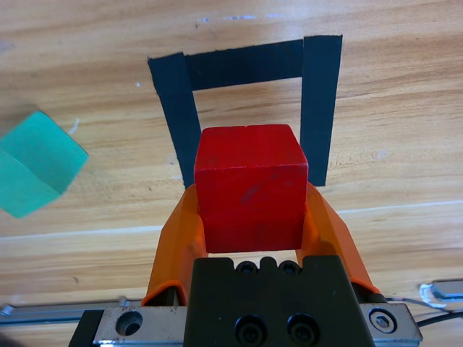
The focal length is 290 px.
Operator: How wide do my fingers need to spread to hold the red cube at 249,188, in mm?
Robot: About 40 mm.
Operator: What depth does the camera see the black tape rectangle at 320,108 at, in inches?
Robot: Looks like 6.7 in.
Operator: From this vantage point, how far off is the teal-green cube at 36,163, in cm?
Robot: I'd estimate 15.3 cm.
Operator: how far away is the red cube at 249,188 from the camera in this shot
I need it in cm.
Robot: The camera is 10.4 cm from the red cube at 249,188.
